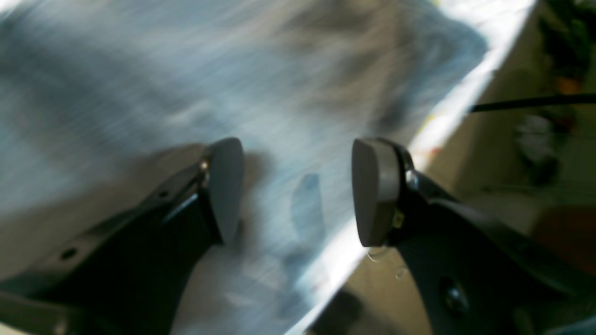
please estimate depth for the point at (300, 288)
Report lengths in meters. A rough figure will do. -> Its depth is about 0.19 meters.
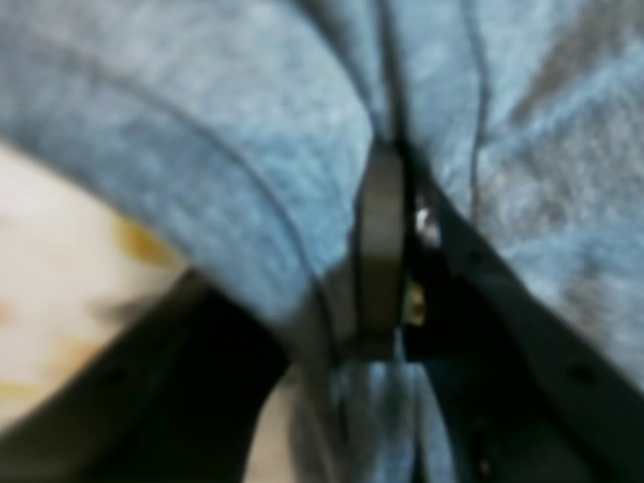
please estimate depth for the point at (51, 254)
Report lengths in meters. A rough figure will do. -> Its depth is about 0.11 meters.
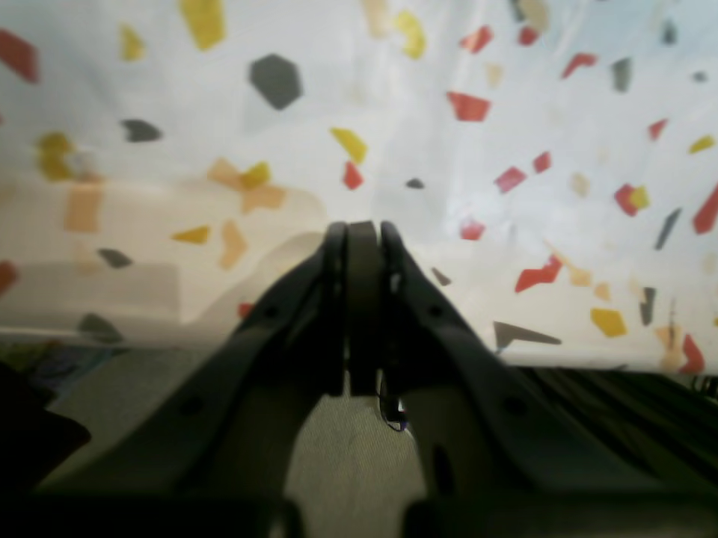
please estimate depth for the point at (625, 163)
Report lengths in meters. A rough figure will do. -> Its depth is about 0.14 meters.
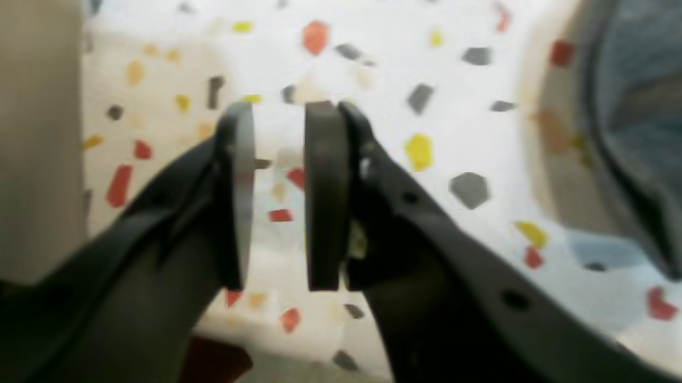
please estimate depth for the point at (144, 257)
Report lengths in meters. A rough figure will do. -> Its depth is about 0.07 meters.
